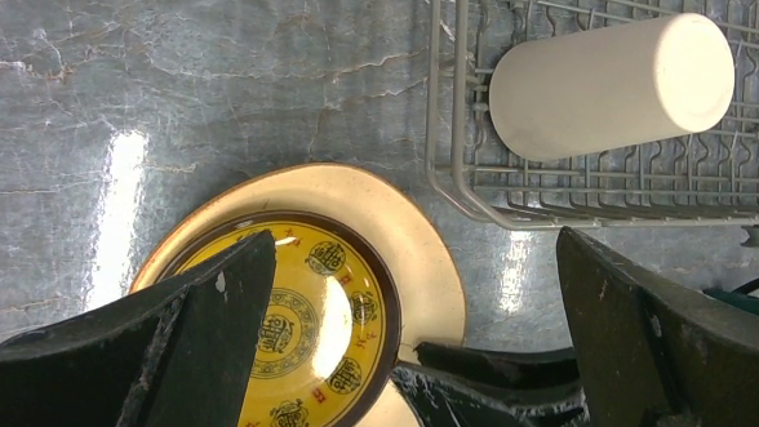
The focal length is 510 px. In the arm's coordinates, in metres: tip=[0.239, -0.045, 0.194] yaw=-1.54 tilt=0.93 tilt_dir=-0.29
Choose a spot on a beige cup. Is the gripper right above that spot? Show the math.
Beige cup: at (629, 84)
Going straight down, the gripper lands at: (309, 206)
Error right in the image: about 0.141 m
Error up in the image: about 0.064 m
Image right, in the arm's axes = (cos(yaw), sin(yaw)) = (cos(-1.54), sin(-1.54)) = (0.031, -1.000)
Image up, in the arm's axes = (-sin(yaw), cos(yaw)) = (1.000, 0.031)
Move = error right * image right + error up * image up = 0.141 * (0.031, -1.000) + 0.064 * (1.000, 0.031) = (0.068, -0.139) m
New position = tip + move = (0.239, -0.045) + (0.068, -0.139) = (0.307, -0.184) m
Length of the move = sqrt(0.068^2 + (-0.139)^2) = 0.155 m
Lined up (within 0.02 m)? 0.155 >= 0.02, so no
